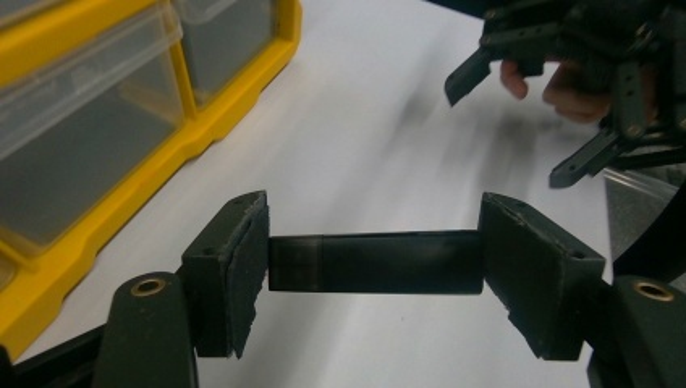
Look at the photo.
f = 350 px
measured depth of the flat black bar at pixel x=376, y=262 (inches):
3.3
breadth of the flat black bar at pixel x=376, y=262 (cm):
1.5
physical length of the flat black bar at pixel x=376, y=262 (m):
0.053
